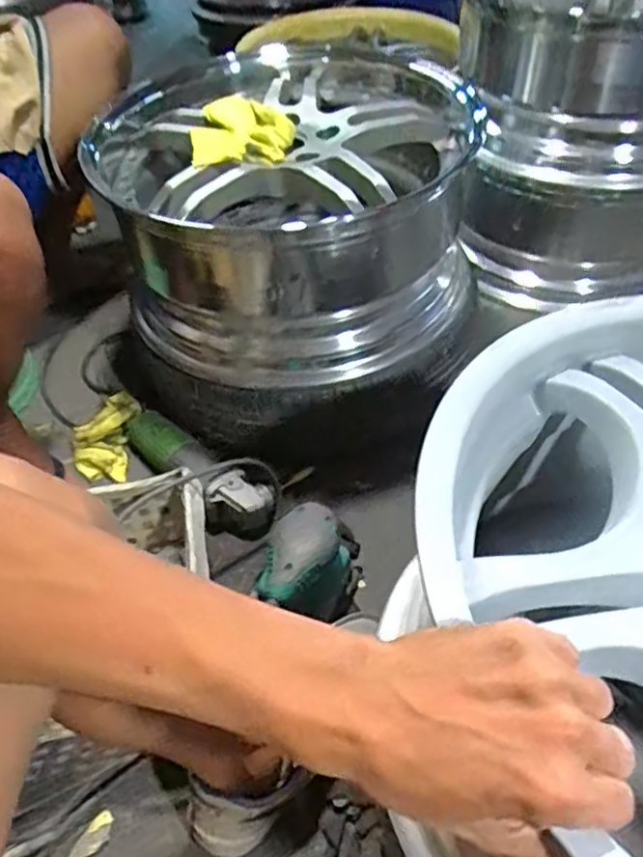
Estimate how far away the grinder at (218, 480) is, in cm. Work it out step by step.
Edge pixels: (127, 421), (269, 529)
Actual span ≈ 25.0 cm
Span in the image = sqrt((269 - 127)^2 + (529 - 421)^2) = 178 px
Focal length ≈ 680 px
Distance = focal length * actual span / span in the image = 680 * 25.0 / 178 = 95.5 cm
